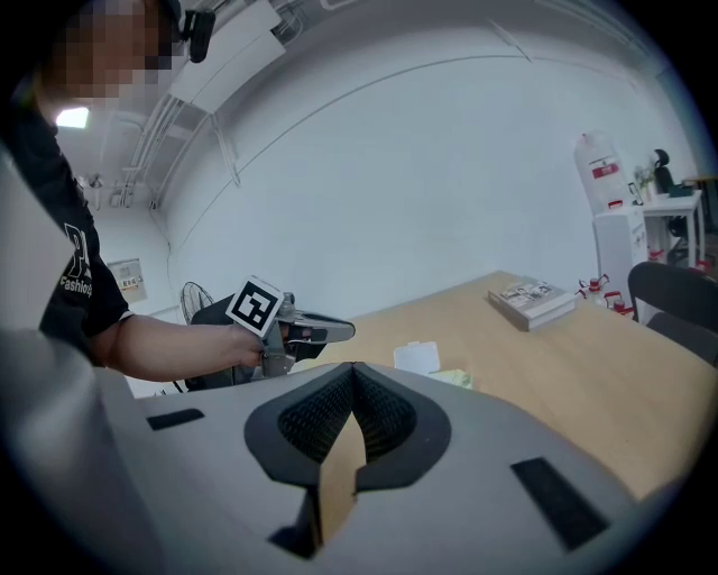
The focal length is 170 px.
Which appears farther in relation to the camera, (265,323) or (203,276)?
(203,276)

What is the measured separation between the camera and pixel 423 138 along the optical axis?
0.76 m

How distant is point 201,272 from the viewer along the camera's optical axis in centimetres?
149.3

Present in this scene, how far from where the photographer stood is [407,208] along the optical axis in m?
0.87

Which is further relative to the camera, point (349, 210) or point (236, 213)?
point (236, 213)

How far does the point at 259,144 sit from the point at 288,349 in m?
1.58

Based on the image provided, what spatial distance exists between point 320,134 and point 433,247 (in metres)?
1.03

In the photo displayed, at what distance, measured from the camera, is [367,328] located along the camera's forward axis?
80.6 centimetres

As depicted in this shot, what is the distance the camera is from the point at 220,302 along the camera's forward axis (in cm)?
81.8

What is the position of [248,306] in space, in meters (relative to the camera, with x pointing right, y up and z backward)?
(-0.149, -0.033, -0.210)

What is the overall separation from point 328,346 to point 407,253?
64.3 centimetres

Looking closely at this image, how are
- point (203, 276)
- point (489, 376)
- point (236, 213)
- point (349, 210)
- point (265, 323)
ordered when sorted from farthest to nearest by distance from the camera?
1. point (203, 276)
2. point (236, 213)
3. point (349, 210)
4. point (489, 376)
5. point (265, 323)

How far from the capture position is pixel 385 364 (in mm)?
474

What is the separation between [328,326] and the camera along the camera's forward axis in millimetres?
261

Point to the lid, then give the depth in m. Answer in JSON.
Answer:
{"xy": [420, 357], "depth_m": 0.313}

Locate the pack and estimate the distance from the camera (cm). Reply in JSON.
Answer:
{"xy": [465, 380], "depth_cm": 25.7}

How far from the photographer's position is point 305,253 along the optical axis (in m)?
1.08

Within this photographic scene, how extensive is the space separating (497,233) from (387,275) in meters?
0.68

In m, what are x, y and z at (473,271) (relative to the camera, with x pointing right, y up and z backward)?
(0.654, 0.060, -0.835)
